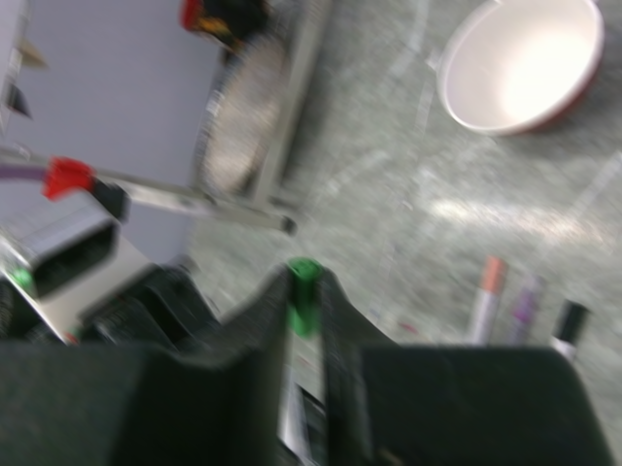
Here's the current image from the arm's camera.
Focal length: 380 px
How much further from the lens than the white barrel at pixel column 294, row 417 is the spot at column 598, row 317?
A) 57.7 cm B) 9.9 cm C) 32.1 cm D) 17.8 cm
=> B
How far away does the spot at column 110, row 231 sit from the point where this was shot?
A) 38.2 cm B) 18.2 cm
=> B
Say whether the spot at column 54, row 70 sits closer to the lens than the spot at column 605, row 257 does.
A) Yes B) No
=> B
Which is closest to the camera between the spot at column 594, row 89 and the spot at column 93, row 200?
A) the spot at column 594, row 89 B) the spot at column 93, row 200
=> B
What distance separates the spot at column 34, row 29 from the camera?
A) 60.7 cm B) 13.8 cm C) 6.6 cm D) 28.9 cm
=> A
